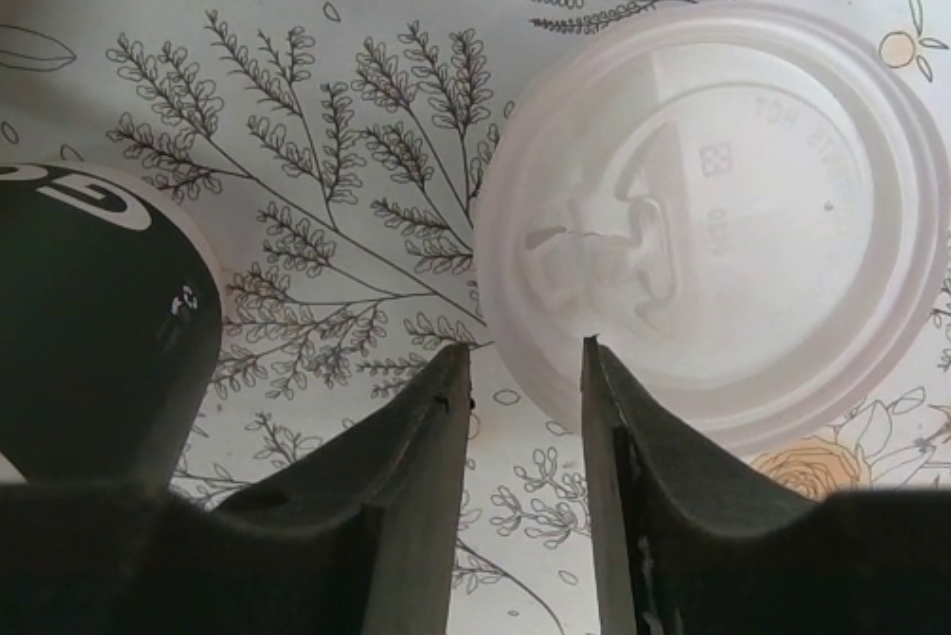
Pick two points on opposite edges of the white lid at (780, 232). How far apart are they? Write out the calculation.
Real span ≈ 11.1 cm
Opposite edges: (484, 192), (944, 255)
Span in pixels = √((944 - 484)² + (255 - 192)²) = 464 px
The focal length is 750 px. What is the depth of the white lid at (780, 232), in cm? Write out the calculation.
Depth = focal length × real span / span in pixels = 750 × 11.1 / 464 = 17.9 cm
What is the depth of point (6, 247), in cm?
11.1
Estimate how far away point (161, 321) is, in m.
0.13
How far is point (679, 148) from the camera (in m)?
0.16
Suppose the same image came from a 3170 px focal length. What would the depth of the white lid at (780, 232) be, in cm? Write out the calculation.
Depth = focal length × real span / span in pixels = 3170 × 11.1 / 464 = 75.8 cm
